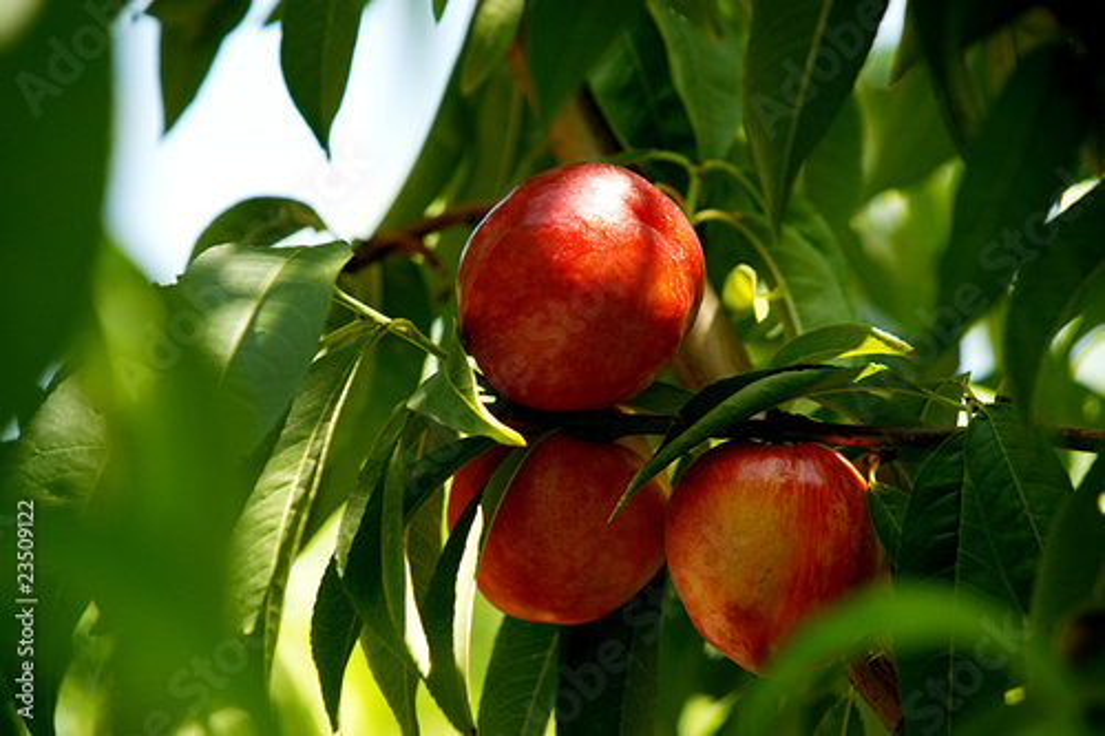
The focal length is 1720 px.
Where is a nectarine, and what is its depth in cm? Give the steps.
Position in the image: (580, 288)
Edge pixels: (493, 385), (661, 193)
Size in the image = sqrt((661 - 493)^2 + (385 - 193)^2) = 255 px
Real size ≈ 7.2 cm
Depth = focal length * real size / size in the image = 1720 * 7.2 / 255 = 48.6 cm
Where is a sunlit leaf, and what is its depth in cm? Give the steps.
Position in the image: (288, 493)
Edge pixels: (241, 626), (350, 343)
Size in the image = sqrt((350 - 241)^2 + (626 - 343)^2) = 303 px
Real size ≈ 8.0 cm
Depth = focal length * real size / size in the image = 1720 * 8.0 / 303 = 45.4 cm
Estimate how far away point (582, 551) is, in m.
0.497
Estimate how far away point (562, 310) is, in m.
0.479
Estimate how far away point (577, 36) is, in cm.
44.3
